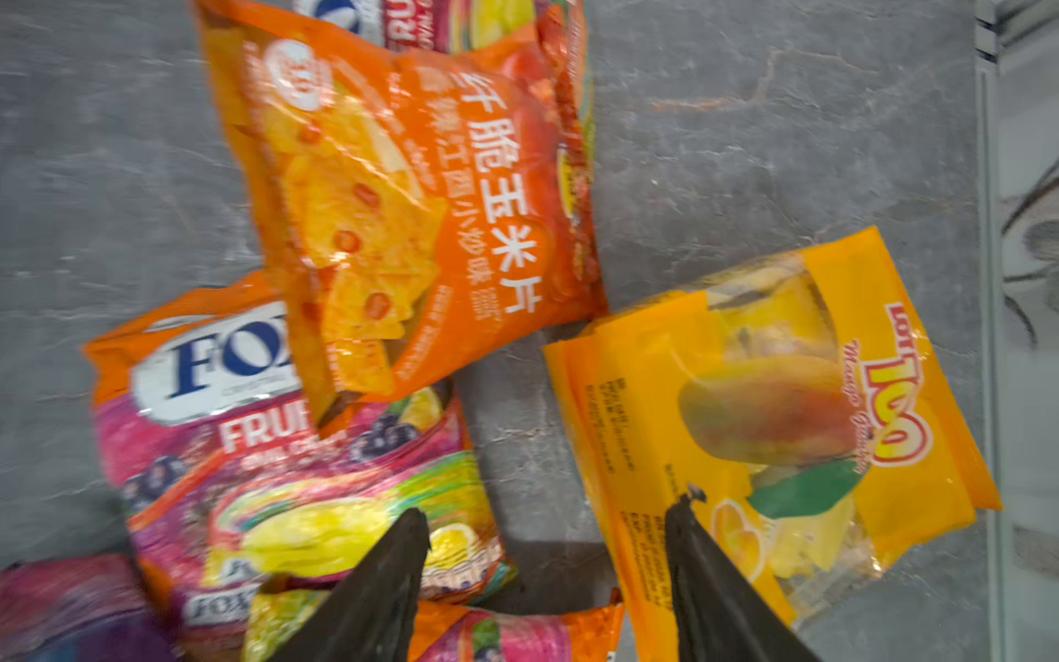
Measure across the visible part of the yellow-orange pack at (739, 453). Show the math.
True size ~ 16.4 cm
Edges: (594, 509), (943, 375)
Size in pixels = sqrt((943 - 594)**2 + (509 - 375)**2) = 374 px
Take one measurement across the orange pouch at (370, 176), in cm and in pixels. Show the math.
True size ~ 11.1 cm
Edges: (253, 212), (559, 120)
Size in pixels = sqrt((559 - 253)**2 + (212 - 120)**2) = 320 px
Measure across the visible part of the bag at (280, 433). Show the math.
True size ~ 12.0 cm
Edges: (233, 285), (326, 577)
Size in pixels = sqrt((326 - 233)**2 + (577 - 285)**2) = 306 px
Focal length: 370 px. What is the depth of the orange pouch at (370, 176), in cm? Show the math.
Distance from the camera = focal length * true size / size in pixels = 370 * 11.1 / 320 = 12.8 cm
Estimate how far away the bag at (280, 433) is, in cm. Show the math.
Distance from the camera = focal length * true size / size in pixels = 370 * 12.0 / 306 = 14.5 cm
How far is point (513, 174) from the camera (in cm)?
14.3
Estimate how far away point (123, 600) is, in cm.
12.8
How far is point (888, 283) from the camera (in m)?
0.158
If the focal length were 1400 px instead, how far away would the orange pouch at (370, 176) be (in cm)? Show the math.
Distance from the camera = focal length * true size / size in pixels = 1400 * 11.1 / 320 = 48.6 cm
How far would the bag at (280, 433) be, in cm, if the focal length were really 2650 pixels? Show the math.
Distance from the camera = focal length * true size / size in pixels = 2650 * 12.0 / 306 = 103.9 cm
